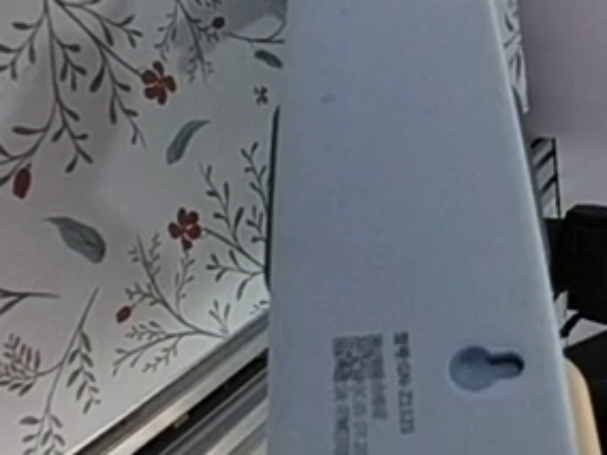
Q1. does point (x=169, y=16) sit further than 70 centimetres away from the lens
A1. no

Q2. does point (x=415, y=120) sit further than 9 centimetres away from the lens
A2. yes

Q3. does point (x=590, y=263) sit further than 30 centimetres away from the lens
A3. yes

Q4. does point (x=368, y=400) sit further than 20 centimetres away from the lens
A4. no

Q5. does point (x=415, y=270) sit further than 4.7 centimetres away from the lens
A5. yes

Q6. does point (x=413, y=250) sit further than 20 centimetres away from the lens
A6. no

